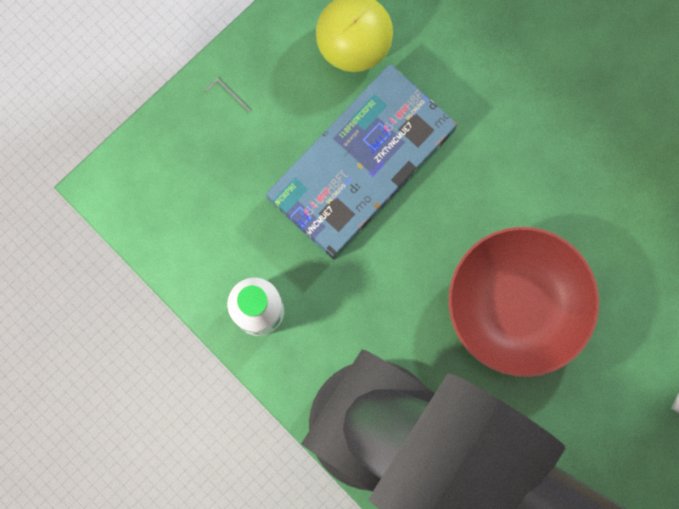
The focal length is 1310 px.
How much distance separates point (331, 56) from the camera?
54.13 inches

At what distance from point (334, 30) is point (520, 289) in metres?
0.335

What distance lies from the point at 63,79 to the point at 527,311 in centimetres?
112.5

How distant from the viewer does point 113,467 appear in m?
2.133

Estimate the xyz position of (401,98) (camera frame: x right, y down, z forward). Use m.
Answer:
(0.066, -0.164, 1.385)

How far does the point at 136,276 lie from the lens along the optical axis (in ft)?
7.137

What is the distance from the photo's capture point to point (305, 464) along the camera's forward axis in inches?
84.01

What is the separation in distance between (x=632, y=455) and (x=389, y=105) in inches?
17.57

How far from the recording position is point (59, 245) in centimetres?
218.2

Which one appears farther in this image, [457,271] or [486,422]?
[457,271]

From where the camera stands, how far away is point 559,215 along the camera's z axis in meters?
1.405

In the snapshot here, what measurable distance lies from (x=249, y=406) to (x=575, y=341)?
2.941 feet

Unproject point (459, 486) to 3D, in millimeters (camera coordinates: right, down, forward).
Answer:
(83, 161, 909)

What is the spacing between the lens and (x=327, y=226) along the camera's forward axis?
53.81 inches

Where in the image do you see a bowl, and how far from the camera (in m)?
(524, 301), 1.388 m

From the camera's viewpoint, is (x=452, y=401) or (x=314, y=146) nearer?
(x=452, y=401)

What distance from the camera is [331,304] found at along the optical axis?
1392 millimetres

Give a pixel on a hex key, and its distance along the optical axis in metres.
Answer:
(228,90), 1.420 metres

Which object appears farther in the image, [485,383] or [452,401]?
[485,383]
